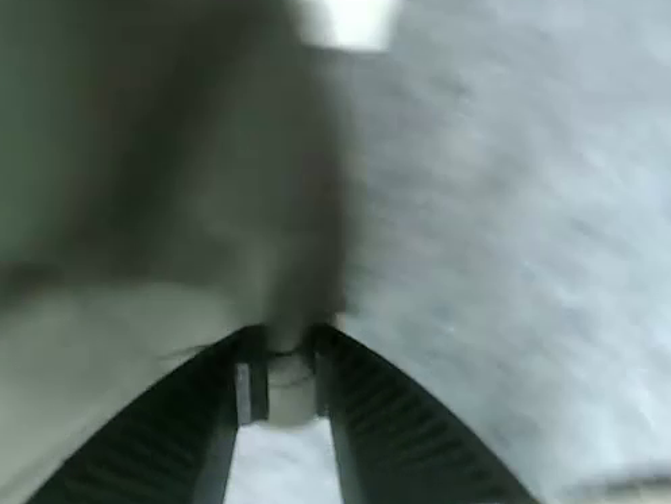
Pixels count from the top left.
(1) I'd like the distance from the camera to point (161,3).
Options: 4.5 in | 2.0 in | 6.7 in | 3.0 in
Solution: 4.5 in
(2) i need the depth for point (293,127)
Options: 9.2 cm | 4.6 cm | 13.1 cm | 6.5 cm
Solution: 13.1 cm
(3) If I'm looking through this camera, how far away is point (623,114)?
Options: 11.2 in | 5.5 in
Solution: 5.5 in
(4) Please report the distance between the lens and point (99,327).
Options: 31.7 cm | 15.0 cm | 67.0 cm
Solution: 15.0 cm
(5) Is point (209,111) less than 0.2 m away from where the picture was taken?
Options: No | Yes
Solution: Yes
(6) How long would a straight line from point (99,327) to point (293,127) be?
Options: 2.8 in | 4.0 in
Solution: 2.8 in
